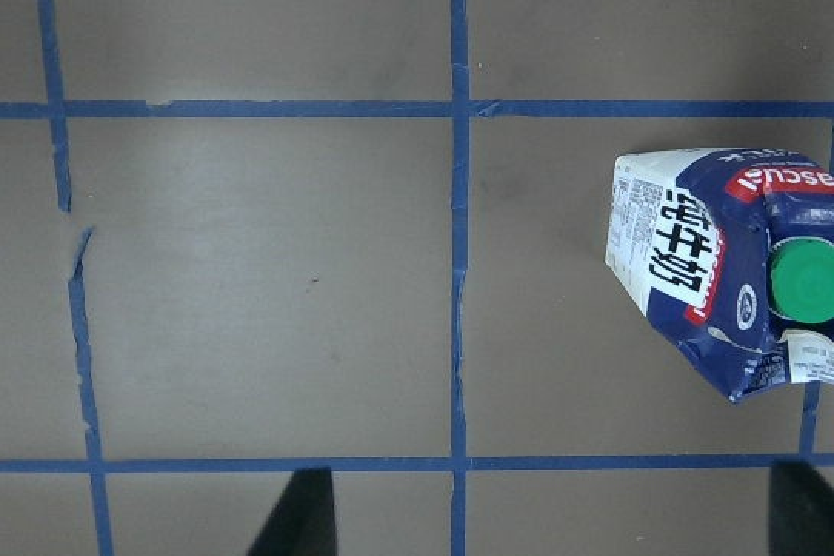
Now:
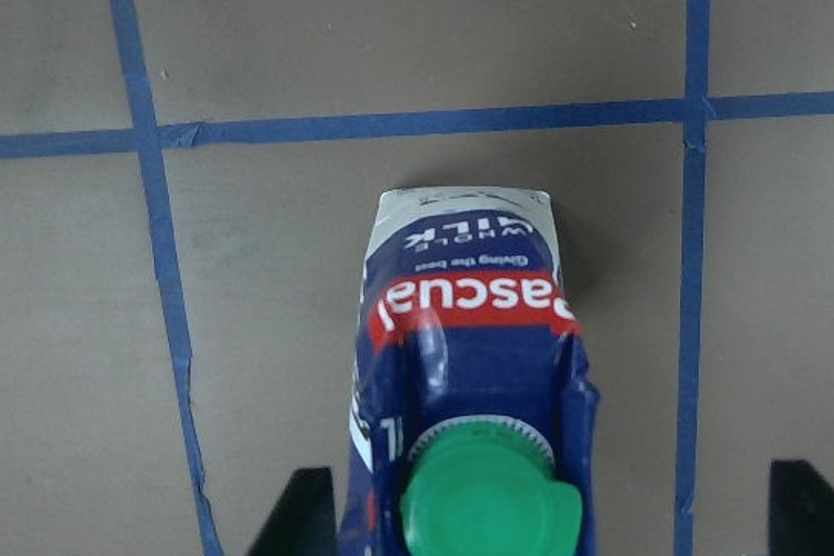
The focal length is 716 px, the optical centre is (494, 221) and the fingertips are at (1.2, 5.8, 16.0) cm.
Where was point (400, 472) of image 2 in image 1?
[770, 259]
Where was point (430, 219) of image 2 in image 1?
[724, 151]
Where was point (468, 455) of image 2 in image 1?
[807, 250]
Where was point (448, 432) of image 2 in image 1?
[791, 242]
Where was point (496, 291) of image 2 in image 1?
[805, 177]
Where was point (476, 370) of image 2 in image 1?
[803, 212]
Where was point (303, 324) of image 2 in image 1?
[551, 248]
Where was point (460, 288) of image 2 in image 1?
[785, 174]
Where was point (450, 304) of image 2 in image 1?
[782, 180]
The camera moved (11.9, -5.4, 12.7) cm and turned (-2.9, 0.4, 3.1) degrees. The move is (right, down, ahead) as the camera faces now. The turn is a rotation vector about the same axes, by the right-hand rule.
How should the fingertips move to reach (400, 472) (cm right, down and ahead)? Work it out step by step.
In image 1: (770, 259)
Lens distortion: small
With the camera's turn undone = (770, 259) rotated by (2.9, -0.4, -3.1) degrees = (765, 208)
Shift in x = 765 − 400 = 365 px
Pixels from centre = 765 − 494 = 271 px
Depth = (focal length × move right − pixels from centre × move ahead) / shift = (716 × 11.9 − 271 × 12.7) / 365 = (8520.4 − 3441.7) / 365 = 5078.7 / 365 = 13.9 cm
Right of the camera = (x − centre x) × depth / focal length = (400 − 494) × 13.9 / 716 = -1.8 cm
Down from the camera = (y − centre y) × depth / focal length = (472 − 221) × 13.9 / 716 = 4.9 cm
From the fingertips = (right, down, depth) − fingertips = (-1.8, 4.9, 13.9) − (1.2, 5.8, 16.0) = (-3.0, -0.9, -2.1) cm
Would the fingertips close on that exact spot? maybe
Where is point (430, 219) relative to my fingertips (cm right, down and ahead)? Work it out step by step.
In image 1: (724, 151)
Lens distortion: small
With the camera's turn undone = (724, 151) rotated by (2.9, -0.4, -3.1) degrees = (715, 102)
Shift in x = 715 − 430 = 285 px
Pixels from centre = 715 − 494 = 221 px
Depth = (focal length × move right − pixels from centre × move ahead) / shift = (716 × 11.9 − 221 × 12.7) / 285 = (8520.4 − 2806.7) / 285 = 5713.7 / 285 = 20.0 cm
Right of the camera = (x − centre x) × depth / focal length = (430 − 494) × 20.0 / 716 = -1.8 cm
Down from the camera = (y − centre y) × depth / focal length = (219 − 221) × 20.0 / 716 = -0.1 cm
From the fingertips = (right, down, depth) − fingertips = (-1.8, -0.1, 20.0) − (1.2, 5.8, 16.0) = (-3.0, -5.9, 4.0) cm
Would the fingertips close on that exact spot? no
